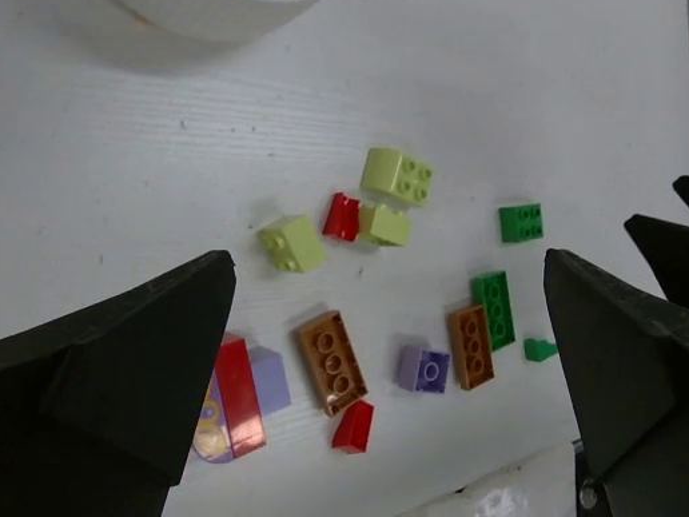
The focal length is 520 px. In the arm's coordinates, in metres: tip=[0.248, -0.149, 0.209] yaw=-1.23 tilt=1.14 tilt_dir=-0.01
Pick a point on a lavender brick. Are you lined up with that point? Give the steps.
Lavender brick: pixel (423, 369)
Going straight down, the gripper lands at: (191, 268)
Offset right in the image ≈ 0.164 m
Offset up in the image ≈ -0.073 m
Image right, in the arm's axes = (cos(yaw), sin(yaw)) = (cos(-1.23), sin(-1.23)) = (0.334, -0.942)
Image up, in the arm's axes = (-sin(yaw), cos(yaw)) = (0.942, 0.334)
Move = offset right × image right + offset up × image up = 0.164 × (0.334, -0.942) + (-0.073) × (0.942, 0.334) = (-0.014, -0.179) m
Goal = tip + move = (0.248, -0.149) + (-0.014, -0.179) = (0.234, -0.328) m
Length of the move = √((-0.014)² + (-0.179)²) = 0.180 m
Lined up (within 0.02 m)? 0.180 ≥ 0.02, so no
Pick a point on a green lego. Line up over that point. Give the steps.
Green lego: pixel (391, 173)
Going straight down, the gripper lands at: (191, 268)
Offset right in the image ≈ 0.132 m
Offset up in the image ≈ 0.069 m
Image right, in the arm's axes = (cos(yaw), sin(yaw)) = (cos(-1.23), sin(-1.23)) = (0.334, -0.942)
Image up, in the arm's axes = (-sin(yaw), cos(yaw)) = (0.942, 0.334)
Move = offset right × image right + offset up × image up = 0.132 × (0.334, -0.942) + 0.069 × (0.942, 0.334) = (0.109, -0.101) m
Goal = tip + move = (0.248, -0.149) + (0.109, -0.101) = (0.357, -0.250) m
Length of the move = √(0.109² + (-0.101)²) = 0.149 m
Lined up before the move (within 0.02 m)? 0.149 ≥ 0.02, so no
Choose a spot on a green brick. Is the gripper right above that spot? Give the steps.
Green brick: pixel (489, 286)
Going straight down, the gripper lands at: (191, 268)
Offset right in the image ≈ 0.240 m
Offset up in the image ≈ -0.015 m
Image right, in the arm's axes = (cos(yaw), sin(yaw)) = (cos(-1.23), sin(-1.23)) = (0.334, -0.942)
Image up, in the arm's axes = (-sin(yaw), cos(yaw)) = (0.942, 0.334)
Move = offset right × image right + offset up × image up = 0.240 × (0.334, -0.942) + (-0.015) × (0.942, 0.334) = (0.066, -0.231) m
Goal = tip + move = (0.248, -0.149) + (0.066, -0.231) = (0.314, -0.380) m
Length of the move = √(0.066² + (-0.231)²) = 0.240 m
Lined up (within 0.02 m)? 0.240 ≥ 0.02, so no
